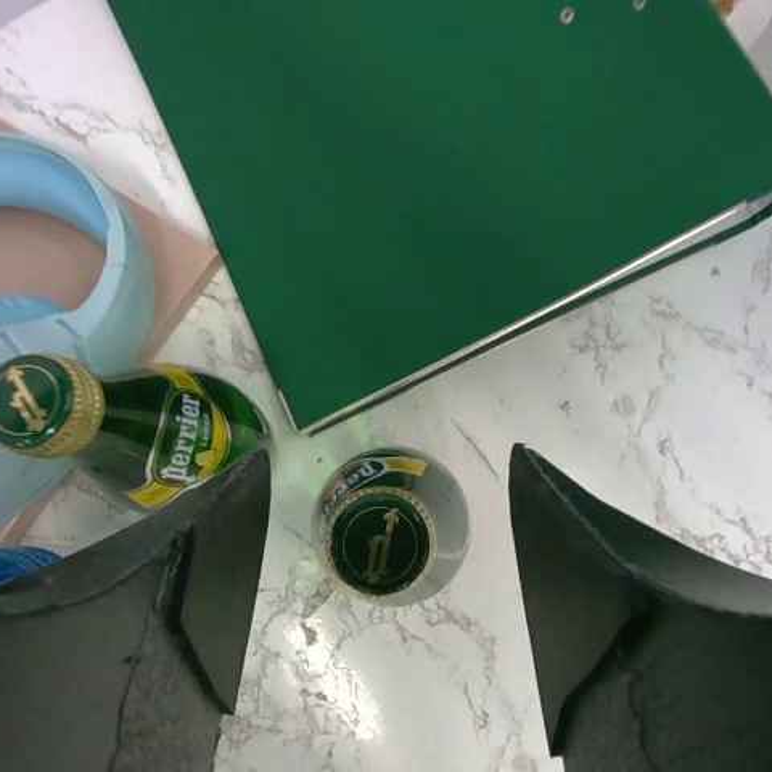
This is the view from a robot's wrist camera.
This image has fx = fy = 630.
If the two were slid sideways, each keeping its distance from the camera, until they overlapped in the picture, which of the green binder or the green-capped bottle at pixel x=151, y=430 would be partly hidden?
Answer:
the green binder
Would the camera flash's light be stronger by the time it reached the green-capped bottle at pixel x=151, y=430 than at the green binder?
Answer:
yes
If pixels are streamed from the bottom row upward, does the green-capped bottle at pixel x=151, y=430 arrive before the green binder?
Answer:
yes
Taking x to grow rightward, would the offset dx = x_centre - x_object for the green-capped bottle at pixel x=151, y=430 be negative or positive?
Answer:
positive
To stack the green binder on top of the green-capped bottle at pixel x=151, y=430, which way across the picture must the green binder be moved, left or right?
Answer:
left
